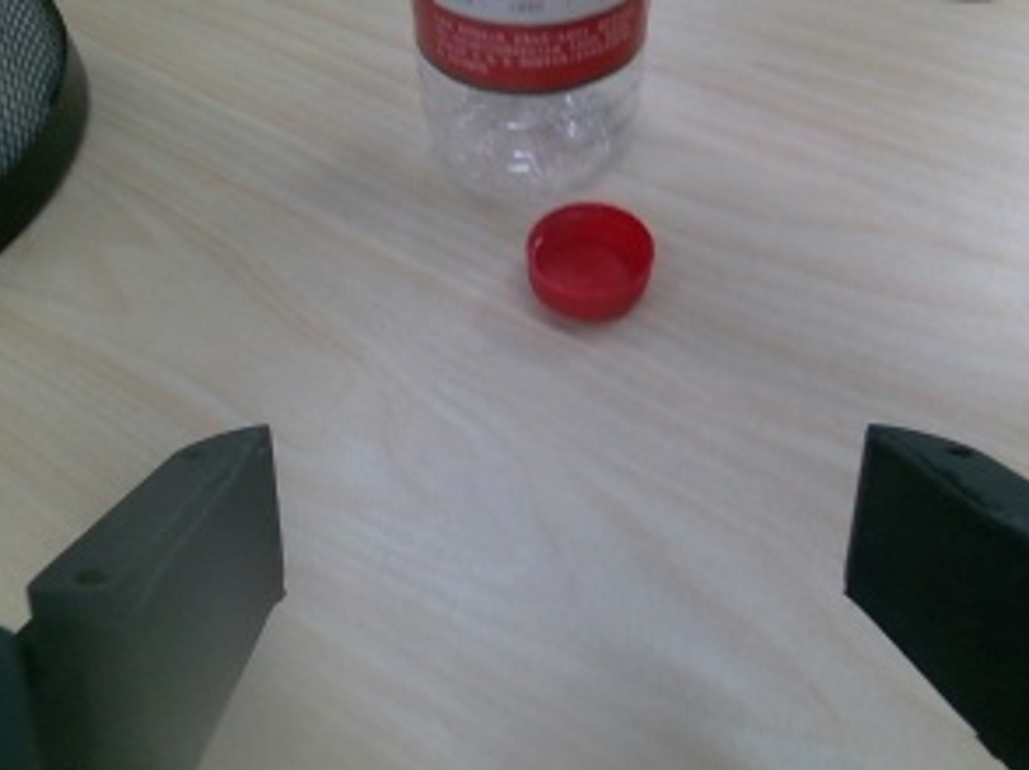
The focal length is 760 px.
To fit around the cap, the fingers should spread 3.2 cm.
